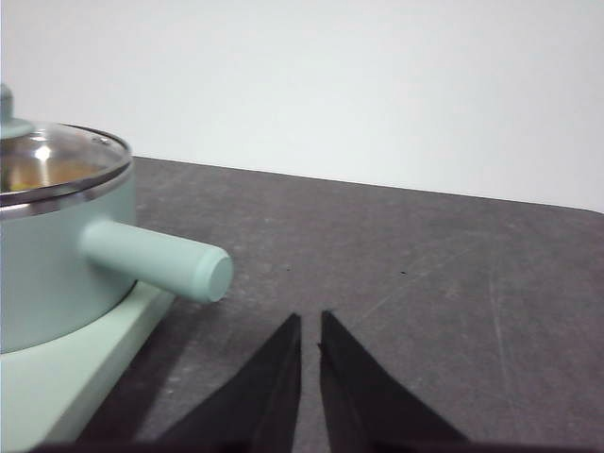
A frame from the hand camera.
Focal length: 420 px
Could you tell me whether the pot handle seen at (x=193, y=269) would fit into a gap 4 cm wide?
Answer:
Yes.
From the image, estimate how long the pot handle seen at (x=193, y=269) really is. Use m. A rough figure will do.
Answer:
0.09
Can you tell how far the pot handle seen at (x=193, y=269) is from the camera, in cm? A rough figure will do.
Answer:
22
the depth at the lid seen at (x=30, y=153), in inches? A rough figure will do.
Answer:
11
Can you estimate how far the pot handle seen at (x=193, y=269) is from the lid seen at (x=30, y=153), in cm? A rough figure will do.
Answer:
15
